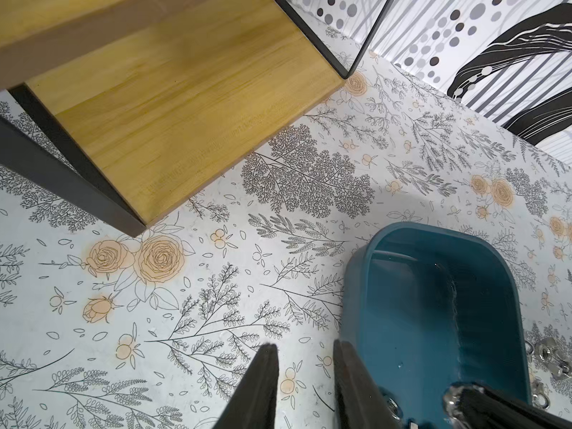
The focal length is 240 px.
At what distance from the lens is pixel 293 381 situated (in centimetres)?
21.9

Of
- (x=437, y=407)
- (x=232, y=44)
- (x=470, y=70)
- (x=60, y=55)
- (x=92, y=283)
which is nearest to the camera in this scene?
(x=60, y=55)

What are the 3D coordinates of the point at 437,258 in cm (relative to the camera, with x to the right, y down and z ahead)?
(17.4, 4.7, 26.7)

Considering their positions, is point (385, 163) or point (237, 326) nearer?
point (237, 326)

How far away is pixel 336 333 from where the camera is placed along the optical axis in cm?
23.7

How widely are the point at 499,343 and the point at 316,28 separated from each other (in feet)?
1.316

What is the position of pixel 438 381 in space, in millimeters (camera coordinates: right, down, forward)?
(159, 164, 240)

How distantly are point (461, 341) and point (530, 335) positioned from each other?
0.117 m

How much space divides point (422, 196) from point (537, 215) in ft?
0.650

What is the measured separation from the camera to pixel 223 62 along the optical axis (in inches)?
10.69

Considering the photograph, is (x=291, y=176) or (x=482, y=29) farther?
(x=482, y=29)

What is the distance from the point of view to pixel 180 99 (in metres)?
0.250

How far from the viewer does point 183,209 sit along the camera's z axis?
0.236 m

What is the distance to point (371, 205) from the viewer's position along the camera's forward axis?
0.916 ft

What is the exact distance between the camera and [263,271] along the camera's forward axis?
237 mm

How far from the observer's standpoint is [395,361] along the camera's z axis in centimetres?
23.8

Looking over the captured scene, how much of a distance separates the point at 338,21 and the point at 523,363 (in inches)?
17.08

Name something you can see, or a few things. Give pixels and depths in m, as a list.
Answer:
- wing nut (452, 395): 0.162 m
